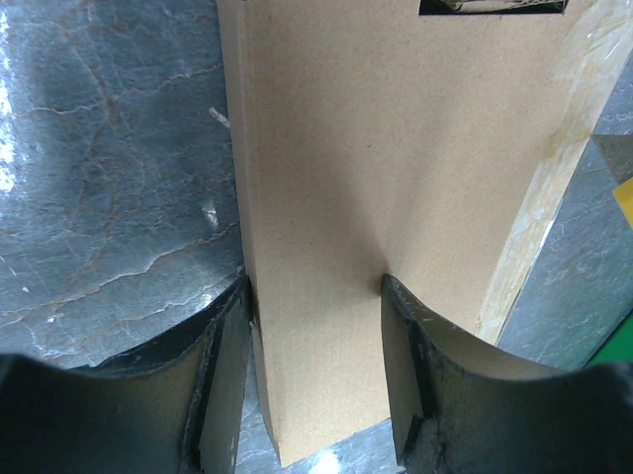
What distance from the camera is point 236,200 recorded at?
13.3cm

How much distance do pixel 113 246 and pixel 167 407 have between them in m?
0.078

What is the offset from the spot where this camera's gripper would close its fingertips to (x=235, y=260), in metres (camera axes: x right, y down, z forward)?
(-0.030, -0.011, -0.002)

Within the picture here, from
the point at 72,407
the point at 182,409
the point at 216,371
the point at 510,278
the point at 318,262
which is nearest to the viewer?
the point at 72,407

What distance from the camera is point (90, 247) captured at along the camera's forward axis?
119 mm

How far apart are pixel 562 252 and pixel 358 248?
0.691 ft

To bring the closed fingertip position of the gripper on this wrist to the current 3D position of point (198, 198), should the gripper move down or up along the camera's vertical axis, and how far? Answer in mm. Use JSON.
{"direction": "up", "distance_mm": 32}

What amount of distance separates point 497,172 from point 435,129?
0.038m

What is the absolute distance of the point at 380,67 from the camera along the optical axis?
3.74 inches

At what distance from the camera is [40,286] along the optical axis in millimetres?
119

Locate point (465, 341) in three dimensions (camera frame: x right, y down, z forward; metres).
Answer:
(0.032, 0.024, 0.088)

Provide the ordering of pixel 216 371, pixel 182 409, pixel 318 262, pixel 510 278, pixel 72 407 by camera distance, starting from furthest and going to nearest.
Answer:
pixel 510 278 → pixel 318 262 → pixel 216 371 → pixel 182 409 → pixel 72 407

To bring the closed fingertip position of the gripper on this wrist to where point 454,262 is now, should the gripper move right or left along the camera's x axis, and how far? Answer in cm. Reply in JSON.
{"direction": "right", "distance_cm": 5.6}

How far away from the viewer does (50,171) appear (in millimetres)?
103

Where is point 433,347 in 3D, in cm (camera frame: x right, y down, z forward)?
(2.4, 2.4, 8.5)

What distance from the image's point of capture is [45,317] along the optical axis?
0.125 m

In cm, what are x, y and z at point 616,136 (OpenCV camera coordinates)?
(16.3, -5.6, 21.3)

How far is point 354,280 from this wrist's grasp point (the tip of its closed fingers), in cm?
1.8

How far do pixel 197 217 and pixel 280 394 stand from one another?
0.081 metres

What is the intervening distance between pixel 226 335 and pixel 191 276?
49 millimetres

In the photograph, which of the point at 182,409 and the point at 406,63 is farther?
the point at 406,63

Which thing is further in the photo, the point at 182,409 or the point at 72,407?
the point at 182,409

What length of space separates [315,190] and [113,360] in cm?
6.4

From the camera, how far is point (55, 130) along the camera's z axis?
0.098m

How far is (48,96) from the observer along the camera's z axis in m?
0.094

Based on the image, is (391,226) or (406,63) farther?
(391,226)

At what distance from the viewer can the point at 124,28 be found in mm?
93
